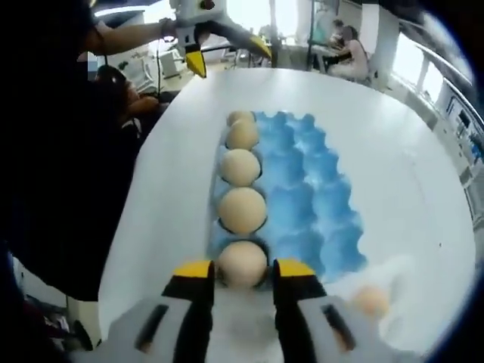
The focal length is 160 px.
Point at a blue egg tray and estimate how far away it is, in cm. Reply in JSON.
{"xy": [311, 227], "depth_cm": 12.7}
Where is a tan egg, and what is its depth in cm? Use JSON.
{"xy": [243, 211], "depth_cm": 12.3}
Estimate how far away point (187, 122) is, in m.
0.286
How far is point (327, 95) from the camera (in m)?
0.342
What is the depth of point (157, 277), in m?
0.133
